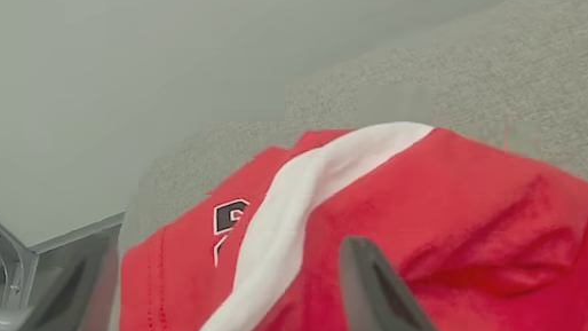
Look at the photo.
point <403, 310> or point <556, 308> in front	point <403, 310>
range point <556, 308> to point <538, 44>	22.5 cm
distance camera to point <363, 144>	21.2 cm
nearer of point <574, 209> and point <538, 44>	point <574, 209>
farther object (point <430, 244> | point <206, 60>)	point <206, 60>
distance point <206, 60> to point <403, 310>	63.1 cm
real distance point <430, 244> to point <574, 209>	5.7 cm
